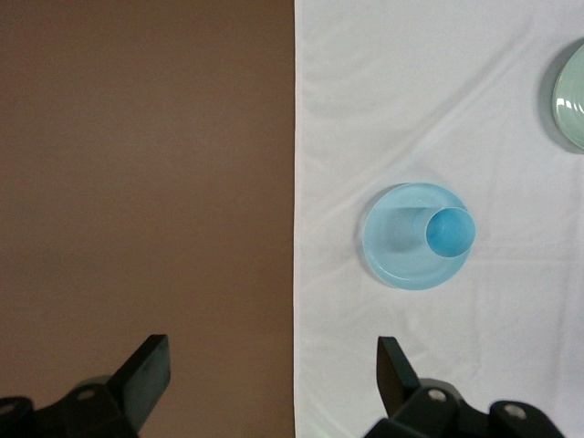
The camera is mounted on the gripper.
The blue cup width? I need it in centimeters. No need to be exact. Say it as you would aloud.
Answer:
Nine centimetres.
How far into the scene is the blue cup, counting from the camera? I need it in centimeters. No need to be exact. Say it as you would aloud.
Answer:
Fifty-eight centimetres.
